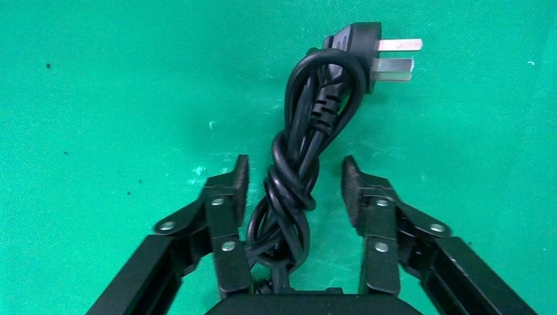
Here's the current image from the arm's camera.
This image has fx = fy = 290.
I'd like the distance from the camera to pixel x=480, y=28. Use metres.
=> 0.176 metres or so.
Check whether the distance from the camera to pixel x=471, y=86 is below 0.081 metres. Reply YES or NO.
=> NO
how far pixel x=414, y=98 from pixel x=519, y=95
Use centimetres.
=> Approximately 6.8 centimetres.
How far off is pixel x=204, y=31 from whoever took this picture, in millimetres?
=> Maybe 181 millimetres.
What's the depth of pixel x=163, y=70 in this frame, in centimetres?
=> About 18.6 centimetres.
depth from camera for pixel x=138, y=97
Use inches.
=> It's roughly 7.5 inches from the lens.
